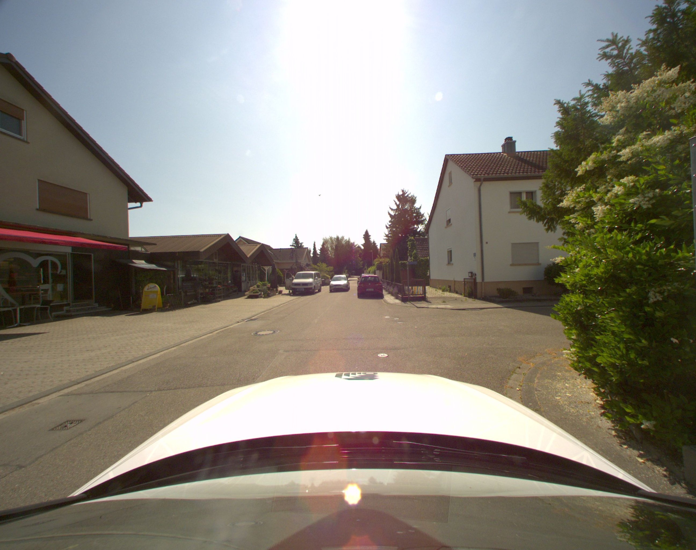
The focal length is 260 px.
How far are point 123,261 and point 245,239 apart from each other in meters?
27.5

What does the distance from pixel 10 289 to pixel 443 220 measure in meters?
22.9

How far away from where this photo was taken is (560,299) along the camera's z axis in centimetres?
299

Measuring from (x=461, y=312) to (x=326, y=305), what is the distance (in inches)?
255

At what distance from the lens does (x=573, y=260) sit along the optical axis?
108 inches

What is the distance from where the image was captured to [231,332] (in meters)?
7.67

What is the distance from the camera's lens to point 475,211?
14115 mm

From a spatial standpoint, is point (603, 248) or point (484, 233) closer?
point (603, 248)

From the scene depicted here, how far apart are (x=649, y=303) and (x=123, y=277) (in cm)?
1927

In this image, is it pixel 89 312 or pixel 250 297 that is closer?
pixel 89 312

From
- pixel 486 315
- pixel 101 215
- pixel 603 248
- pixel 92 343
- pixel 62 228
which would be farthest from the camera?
pixel 101 215

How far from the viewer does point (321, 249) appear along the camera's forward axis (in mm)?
60033

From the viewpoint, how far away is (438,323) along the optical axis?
791 cm

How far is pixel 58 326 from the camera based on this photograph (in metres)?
9.30

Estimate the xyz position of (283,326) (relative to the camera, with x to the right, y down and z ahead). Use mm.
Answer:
(-2134, 1628, 8061)

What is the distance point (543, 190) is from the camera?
4.15 m

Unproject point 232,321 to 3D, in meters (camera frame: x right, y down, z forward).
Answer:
(-4.53, 1.78, 9.83)

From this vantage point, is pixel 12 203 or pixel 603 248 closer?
pixel 603 248

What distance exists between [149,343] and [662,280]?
9221mm

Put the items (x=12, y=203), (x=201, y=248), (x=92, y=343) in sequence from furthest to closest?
1. (x=201, y=248)
2. (x=12, y=203)
3. (x=92, y=343)

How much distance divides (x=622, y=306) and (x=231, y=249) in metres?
21.8

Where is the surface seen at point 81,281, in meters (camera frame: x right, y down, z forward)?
(-13.15, 0.38, 12.63)

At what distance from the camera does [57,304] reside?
11.2 metres
